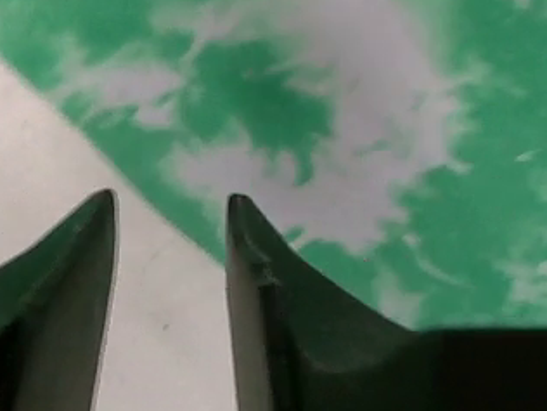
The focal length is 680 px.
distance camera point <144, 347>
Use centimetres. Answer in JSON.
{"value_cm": 26.4}
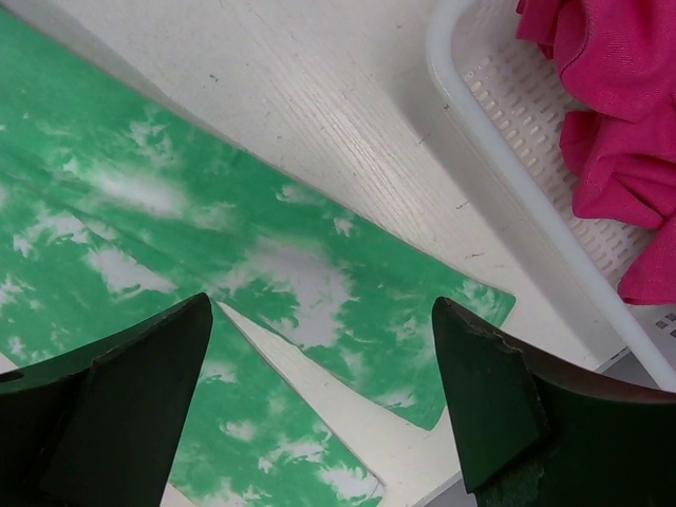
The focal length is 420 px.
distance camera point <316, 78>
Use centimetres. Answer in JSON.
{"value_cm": 31.4}
